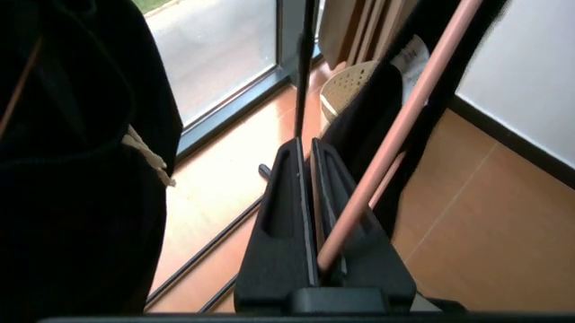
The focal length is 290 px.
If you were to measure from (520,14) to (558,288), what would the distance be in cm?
101.6

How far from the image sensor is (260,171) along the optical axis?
1304mm

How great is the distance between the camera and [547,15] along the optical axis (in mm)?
956

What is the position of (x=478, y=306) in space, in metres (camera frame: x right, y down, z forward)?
(0.710, 0.537, 1.065)

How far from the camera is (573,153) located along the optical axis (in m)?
1.221

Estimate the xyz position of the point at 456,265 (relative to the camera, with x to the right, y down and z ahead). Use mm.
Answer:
(667, 406, 1128)

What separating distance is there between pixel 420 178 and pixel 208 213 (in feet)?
3.046

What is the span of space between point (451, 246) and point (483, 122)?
0.622 m

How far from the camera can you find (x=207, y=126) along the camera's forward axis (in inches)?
52.55

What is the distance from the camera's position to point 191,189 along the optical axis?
4.140ft

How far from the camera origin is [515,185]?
128.4 centimetres

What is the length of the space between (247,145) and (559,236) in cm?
136.6

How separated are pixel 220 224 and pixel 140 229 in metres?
0.872

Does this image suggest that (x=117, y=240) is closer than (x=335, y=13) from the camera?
Yes

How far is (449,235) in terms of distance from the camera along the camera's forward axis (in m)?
1.180

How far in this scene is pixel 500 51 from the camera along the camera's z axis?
111.4 cm

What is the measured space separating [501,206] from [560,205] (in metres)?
0.262

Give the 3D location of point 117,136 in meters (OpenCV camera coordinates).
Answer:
(-0.152, -0.022, 0.263)

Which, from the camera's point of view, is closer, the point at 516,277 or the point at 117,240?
the point at 117,240

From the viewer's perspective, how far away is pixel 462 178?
129.1 centimetres

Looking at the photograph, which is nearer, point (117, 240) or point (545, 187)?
point (117, 240)
